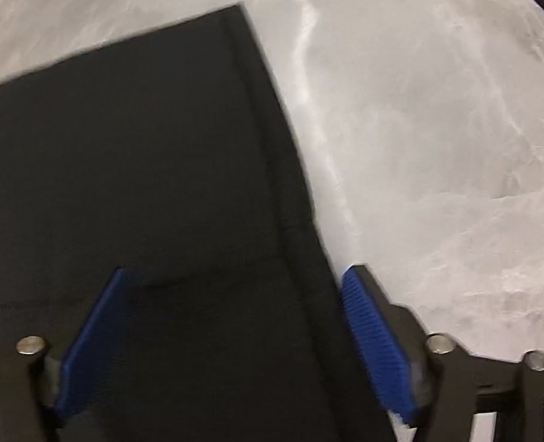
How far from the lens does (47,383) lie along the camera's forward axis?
6.2 centimetres

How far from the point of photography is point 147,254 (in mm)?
164

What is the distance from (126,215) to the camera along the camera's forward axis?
170mm

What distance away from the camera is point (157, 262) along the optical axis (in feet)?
0.533

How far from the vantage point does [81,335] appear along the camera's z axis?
7.8 centimetres

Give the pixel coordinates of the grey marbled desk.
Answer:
(444,128)

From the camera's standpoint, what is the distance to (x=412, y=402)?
6.3 cm

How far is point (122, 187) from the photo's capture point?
174 millimetres
